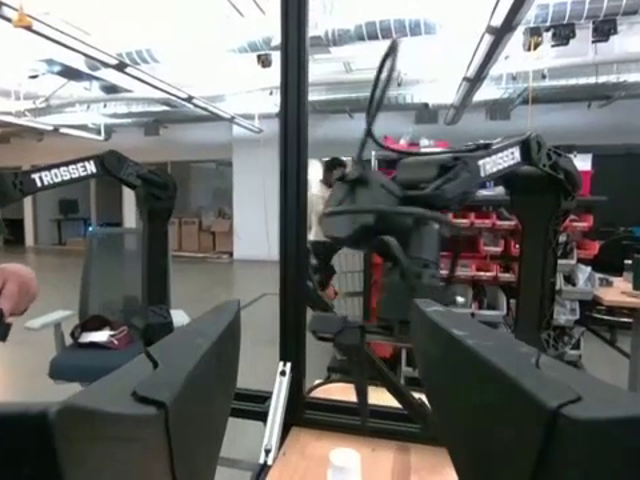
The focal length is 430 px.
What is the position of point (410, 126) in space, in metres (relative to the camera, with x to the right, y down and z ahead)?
(1.008, -1.296, 5.001)

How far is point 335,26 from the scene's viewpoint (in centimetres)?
367.9

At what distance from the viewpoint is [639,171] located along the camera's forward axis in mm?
4119

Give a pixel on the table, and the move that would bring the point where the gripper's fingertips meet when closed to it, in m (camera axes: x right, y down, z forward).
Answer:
(371, 458), offset (0.071, 0.290, 0.505)

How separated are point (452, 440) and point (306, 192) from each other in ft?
1.943

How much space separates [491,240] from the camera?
223.2cm

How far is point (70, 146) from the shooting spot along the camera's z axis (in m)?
5.222

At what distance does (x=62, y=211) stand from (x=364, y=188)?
5.401 metres

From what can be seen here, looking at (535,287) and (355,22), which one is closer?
(535,287)

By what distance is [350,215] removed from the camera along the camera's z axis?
1.295ft

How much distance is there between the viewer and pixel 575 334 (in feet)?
6.910

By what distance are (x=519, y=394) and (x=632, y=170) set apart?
4.979m

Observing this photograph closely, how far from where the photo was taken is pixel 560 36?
3995 millimetres

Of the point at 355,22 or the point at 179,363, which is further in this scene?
the point at 355,22

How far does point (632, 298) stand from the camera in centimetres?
206.1

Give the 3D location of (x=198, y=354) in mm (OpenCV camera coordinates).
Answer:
(-21, 19, 72)

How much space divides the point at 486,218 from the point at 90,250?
2.029m

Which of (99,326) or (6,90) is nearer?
(99,326)
